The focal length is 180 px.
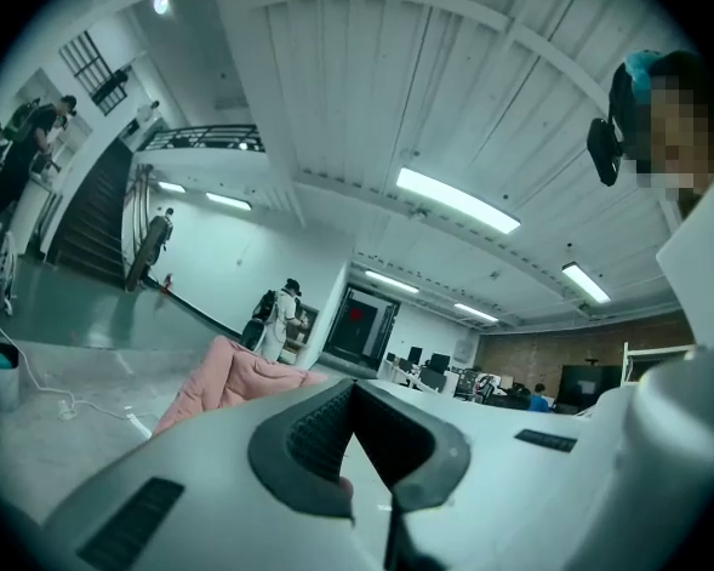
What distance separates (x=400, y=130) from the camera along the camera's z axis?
129.9 cm

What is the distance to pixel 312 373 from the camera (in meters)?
0.91

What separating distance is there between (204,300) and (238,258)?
99.7 cm

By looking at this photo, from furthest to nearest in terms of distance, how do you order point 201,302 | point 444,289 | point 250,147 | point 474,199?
point 444,289 > point 201,302 > point 250,147 > point 474,199

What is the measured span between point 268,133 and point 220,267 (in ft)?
8.31

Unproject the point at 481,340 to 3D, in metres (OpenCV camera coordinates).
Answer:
(3.609, 1.564, 4.603)

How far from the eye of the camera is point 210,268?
2881 mm

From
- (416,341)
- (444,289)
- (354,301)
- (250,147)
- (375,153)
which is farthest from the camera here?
(354,301)

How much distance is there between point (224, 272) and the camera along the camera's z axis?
2905 mm

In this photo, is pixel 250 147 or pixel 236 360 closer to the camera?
pixel 236 360

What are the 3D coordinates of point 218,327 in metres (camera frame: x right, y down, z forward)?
(-2.388, 0.734, 2.662)

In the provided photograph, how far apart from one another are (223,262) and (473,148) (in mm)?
3955

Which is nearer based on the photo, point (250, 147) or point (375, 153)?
point (375, 153)

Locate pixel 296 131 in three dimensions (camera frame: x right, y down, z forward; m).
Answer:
(-0.644, -1.674, 1.582)

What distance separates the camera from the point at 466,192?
1.26 metres

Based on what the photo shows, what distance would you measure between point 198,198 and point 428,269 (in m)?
5.37

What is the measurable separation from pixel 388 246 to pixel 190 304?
150.79 inches

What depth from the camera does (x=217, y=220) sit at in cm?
311.9

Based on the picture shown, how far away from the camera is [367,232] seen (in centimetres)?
304.3

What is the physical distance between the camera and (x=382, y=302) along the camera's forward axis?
533.8 centimetres

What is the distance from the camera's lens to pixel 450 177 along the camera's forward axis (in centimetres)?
155.5

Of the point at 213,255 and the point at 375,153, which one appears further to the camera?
the point at 213,255

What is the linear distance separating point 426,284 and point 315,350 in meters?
2.71
